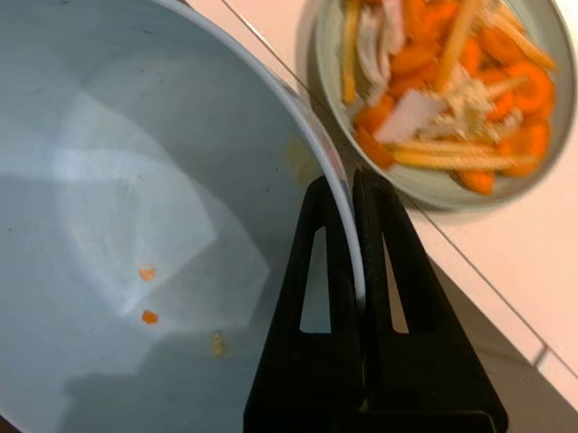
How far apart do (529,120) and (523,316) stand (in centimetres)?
14.0

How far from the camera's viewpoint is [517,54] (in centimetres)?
30.9

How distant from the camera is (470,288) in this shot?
32.1 centimetres

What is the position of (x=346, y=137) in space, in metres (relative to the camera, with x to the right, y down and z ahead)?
(0.036, -0.050, 0.296)

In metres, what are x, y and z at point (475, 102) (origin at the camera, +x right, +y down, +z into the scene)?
(0.113, -0.069, 0.276)

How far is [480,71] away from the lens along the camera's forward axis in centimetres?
31.0

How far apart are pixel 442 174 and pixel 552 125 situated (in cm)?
9.3

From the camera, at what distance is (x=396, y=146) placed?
290 millimetres

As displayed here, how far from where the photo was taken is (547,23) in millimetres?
329

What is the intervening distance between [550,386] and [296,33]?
1.023ft

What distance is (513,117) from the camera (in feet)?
0.977

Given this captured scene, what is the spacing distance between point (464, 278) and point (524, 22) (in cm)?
19.4

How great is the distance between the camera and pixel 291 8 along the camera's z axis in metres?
0.300

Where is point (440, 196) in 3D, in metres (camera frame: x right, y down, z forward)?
(0.098, -0.013, 0.298)

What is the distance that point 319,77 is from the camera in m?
0.271

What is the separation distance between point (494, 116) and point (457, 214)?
0.071 meters

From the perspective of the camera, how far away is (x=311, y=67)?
299 millimetres

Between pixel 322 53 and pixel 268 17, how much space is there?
0.156ft
